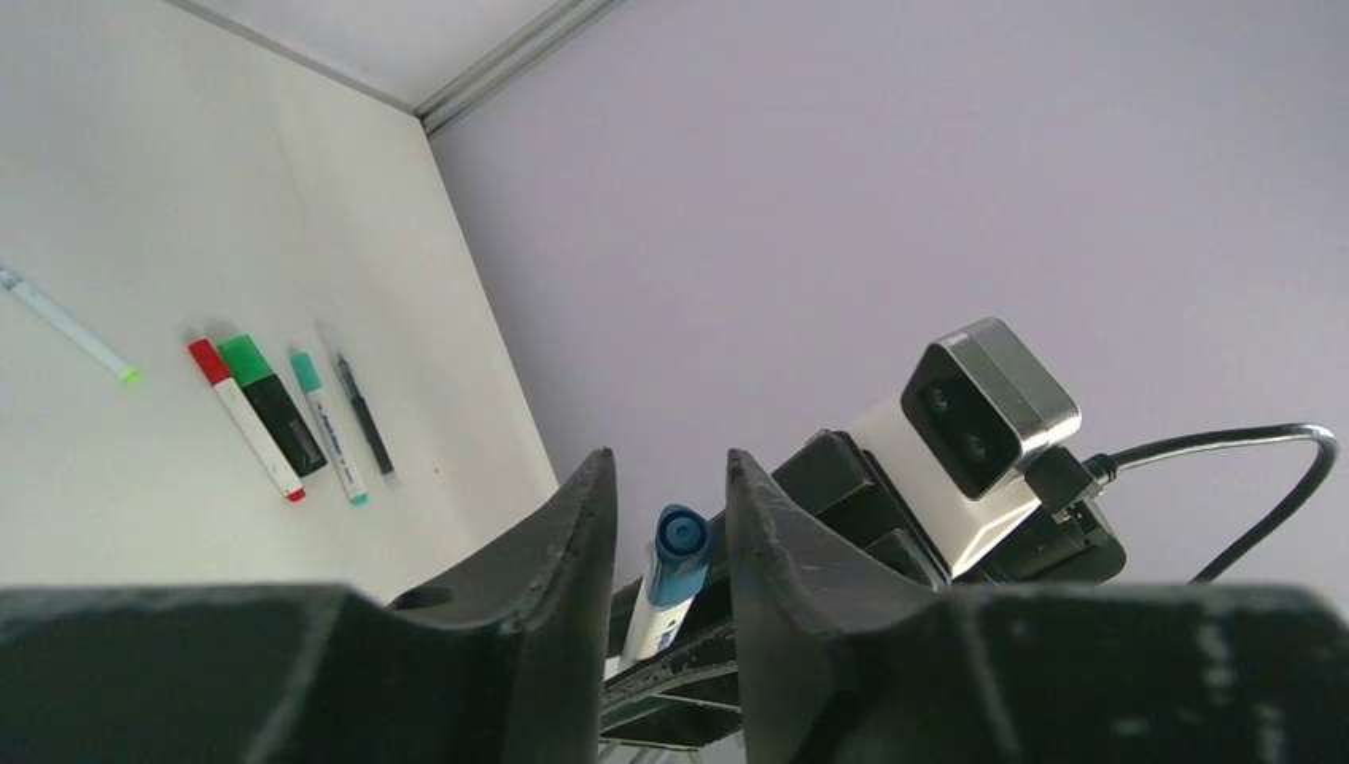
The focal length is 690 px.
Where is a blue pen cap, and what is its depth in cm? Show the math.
Location: (686, 540)
Edge pixels: (654, 553), (709, 564)
Span in pixels = √((709 - 654)² + (564 - 553)²) = 56 px
True span ≈ 1.1 cm
Distance = focal length × true span / span in pixels = 690 × 1.1 / 56 = 13.6 cm
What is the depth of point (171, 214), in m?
0.471
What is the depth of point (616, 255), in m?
0.778
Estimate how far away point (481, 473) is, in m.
0.647
